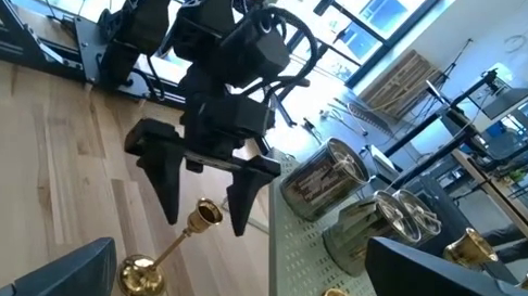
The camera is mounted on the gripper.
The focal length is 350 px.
the grey-silver cup at [330, 175] distance from fingertips ... 13.7 inches
